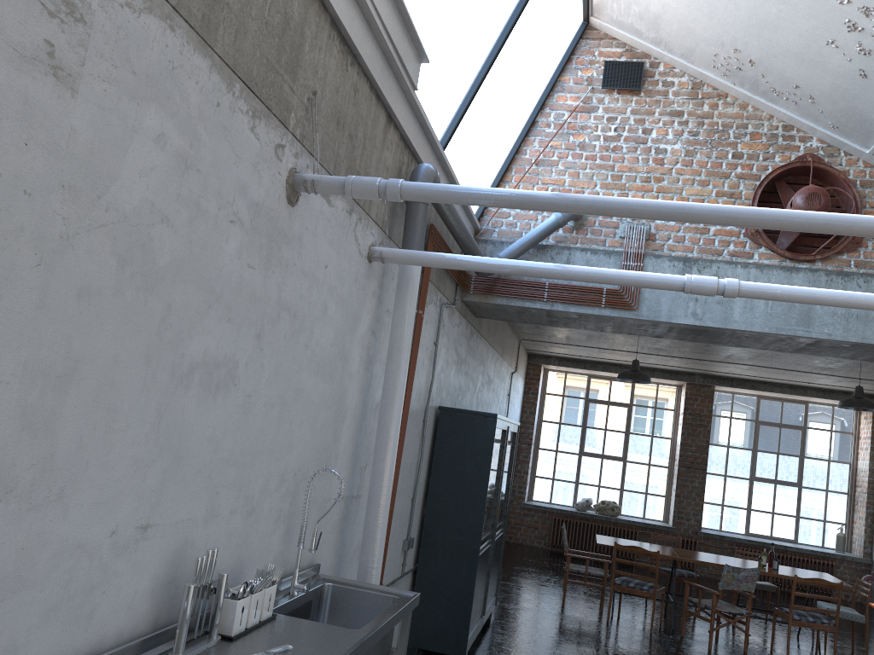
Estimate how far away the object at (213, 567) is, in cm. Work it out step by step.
Opposite edges: (216, 547), (208, 582)
Actual size ≈ 13.6 cm
Apparent size = √((216 - 208)² + (582 - 547)²) = 36 px
Focal length ≈ 760 px
Depth = focal length × actual size / apparent size = 760 × 13.6 / 36 = 287.1 cm
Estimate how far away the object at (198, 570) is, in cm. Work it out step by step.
Opposite edges: (201, 556), (196, 585)
Actual size ≈ 11.0 cm
Apparent size = √((201 - 196)² + (585 - 556)²) = 29 px
Depth = focal length × actual size / apparent size = 760 × 11.0 / 29 = 288.3 cm
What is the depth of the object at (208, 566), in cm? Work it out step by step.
Opposite edges: (212, 548), (204, 585)
Actual size ≈ 14.2 cm
Apparent size = √((212 - 204)² + (585 - 548)²) = 38 px
Depth = focal length × actual size / apparent size = 760 × 14.2 / 38 = 284.0 cm
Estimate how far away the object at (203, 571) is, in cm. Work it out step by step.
Opposite edges: (206, 551), (200, 586)
Actual size ≈ 13.1 cm
Apparent size = √((206 - 200)² + (586 - 551)²) = 36 px
Depth = focal length × actual size / apparent size = 760 × 13.1 / 36 = 276.6 cm
